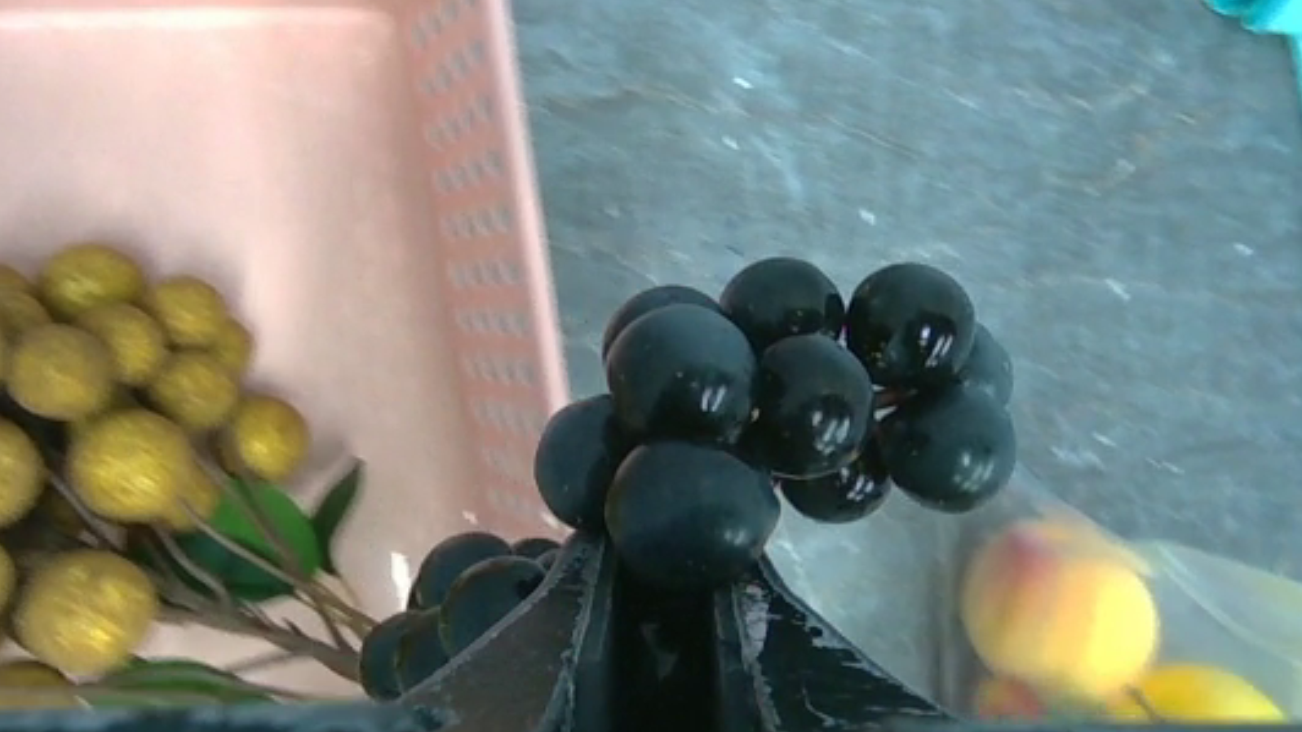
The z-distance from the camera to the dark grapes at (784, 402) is twelve centimetres.
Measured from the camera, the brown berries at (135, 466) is twenty-three centimetres away.
